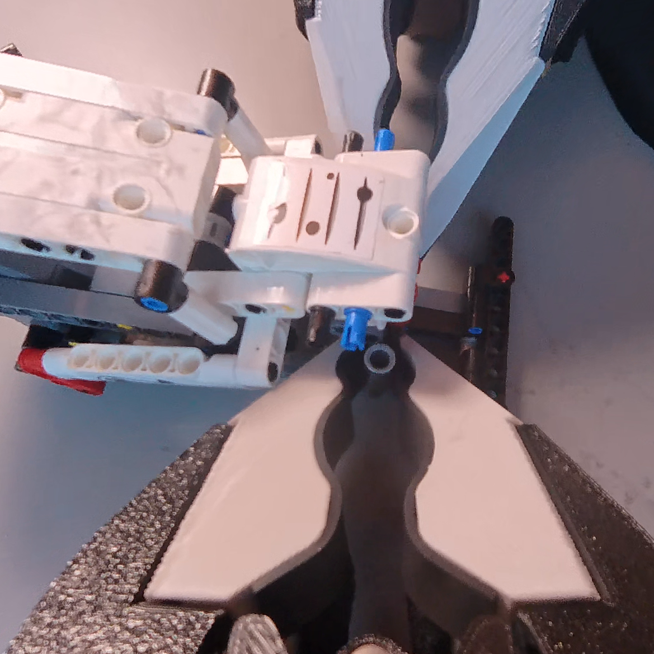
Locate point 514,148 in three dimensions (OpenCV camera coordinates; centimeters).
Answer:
(8.2, -7.4, 19.4)

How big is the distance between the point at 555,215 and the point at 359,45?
0.10m

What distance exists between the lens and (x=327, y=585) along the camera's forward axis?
6.8cm

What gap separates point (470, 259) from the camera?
0.17m

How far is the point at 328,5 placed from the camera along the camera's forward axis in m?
0.13

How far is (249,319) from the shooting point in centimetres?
12.0

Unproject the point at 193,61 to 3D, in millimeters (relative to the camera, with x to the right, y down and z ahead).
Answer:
(-56, -117, 234)

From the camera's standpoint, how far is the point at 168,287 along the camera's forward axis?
0.09m

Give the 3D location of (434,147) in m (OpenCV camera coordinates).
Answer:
(0.034, -0.051, 0.137)

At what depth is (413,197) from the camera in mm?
103

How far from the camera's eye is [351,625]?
127 millimetres

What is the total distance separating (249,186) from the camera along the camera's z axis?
0.11 meters

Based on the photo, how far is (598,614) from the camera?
0.05 m

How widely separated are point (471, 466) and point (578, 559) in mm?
24
